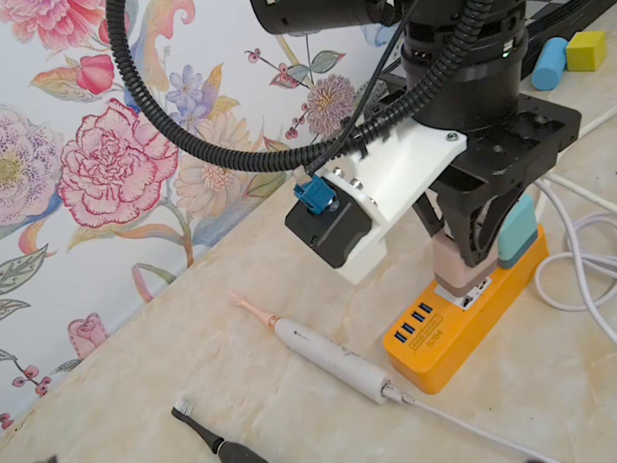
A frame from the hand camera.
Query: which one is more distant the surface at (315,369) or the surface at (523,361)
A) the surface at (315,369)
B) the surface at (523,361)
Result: A
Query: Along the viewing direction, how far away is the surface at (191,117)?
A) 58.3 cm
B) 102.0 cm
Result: A
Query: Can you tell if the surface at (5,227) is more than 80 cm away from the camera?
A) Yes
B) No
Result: B
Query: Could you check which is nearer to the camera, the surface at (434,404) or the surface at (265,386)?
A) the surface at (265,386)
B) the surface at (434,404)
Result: B
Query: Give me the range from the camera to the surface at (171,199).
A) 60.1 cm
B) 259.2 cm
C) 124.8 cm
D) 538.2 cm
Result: A
